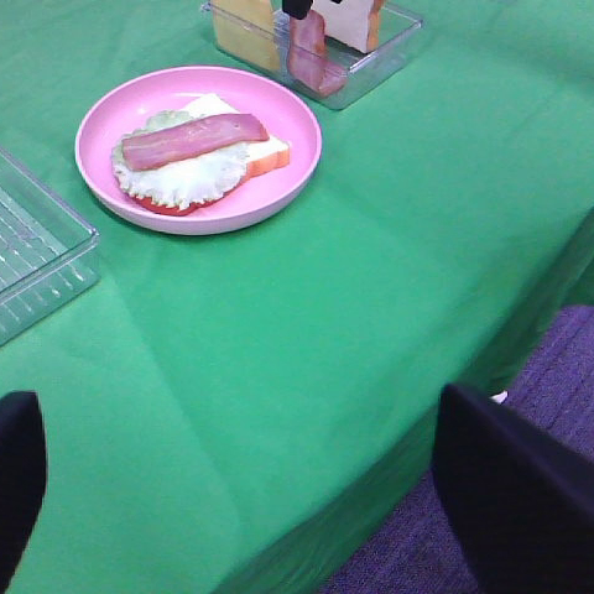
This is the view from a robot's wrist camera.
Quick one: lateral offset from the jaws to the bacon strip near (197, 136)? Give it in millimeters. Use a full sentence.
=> The side-to-side move that centers the gripper on the bacon strip near (197, 136) is 28 mm left.
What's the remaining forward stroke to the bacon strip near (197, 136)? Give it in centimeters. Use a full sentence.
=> Along the tool axis, the bacon strip near (197, 136) sits beyond the tool tip by 42.6 cm.
